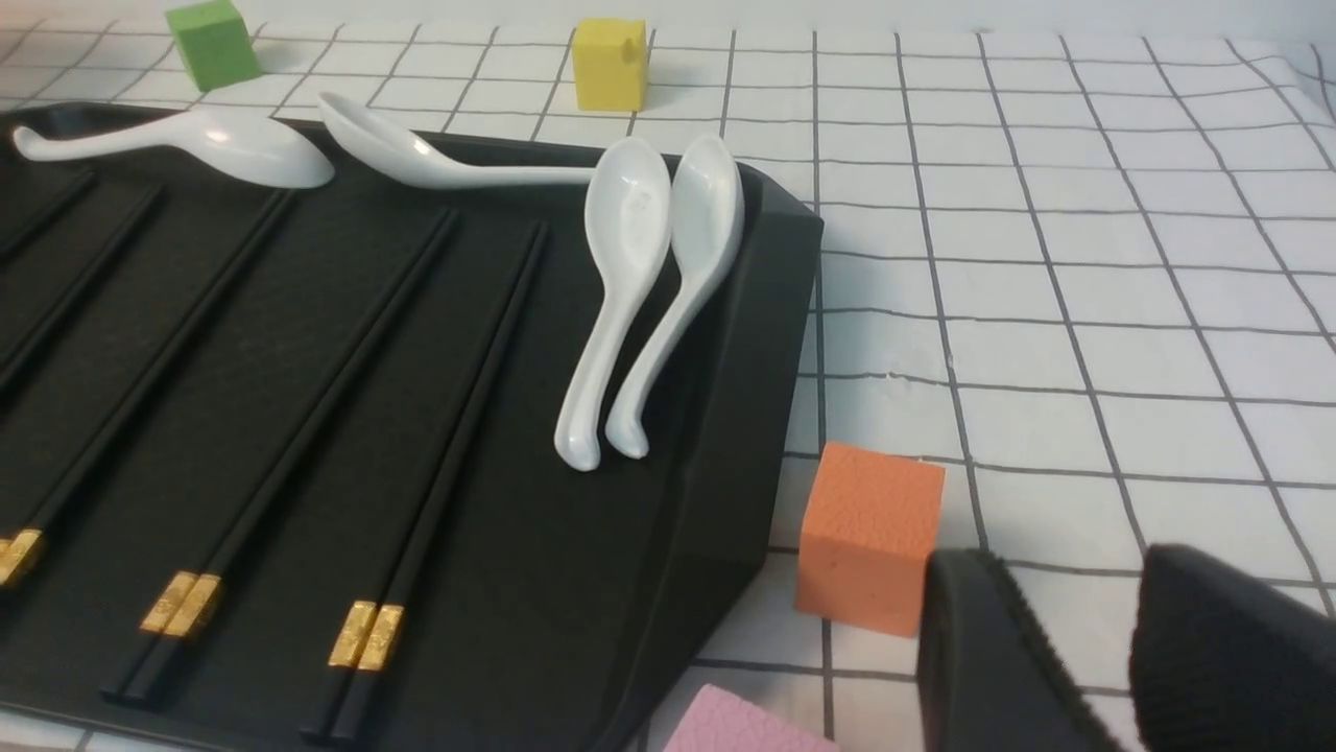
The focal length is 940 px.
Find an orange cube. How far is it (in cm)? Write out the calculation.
Location: (874, 502)
Edge pixels: (850, 623), (884, 454)
Size in the image = √((884 - 850)² + (623 - 454)²) = 172 px
Actual size ≈ 4.8 cm
Depth = focal length · actual size / size in the image = 940 · 4.8 / 172 = 26.2 cm
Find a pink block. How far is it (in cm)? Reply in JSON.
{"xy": [725, 724], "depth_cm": 20.1}
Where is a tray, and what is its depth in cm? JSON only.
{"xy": [247, 327], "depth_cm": 37.4}
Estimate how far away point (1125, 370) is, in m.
0.348
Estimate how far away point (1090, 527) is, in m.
0.294
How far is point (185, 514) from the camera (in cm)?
30.2
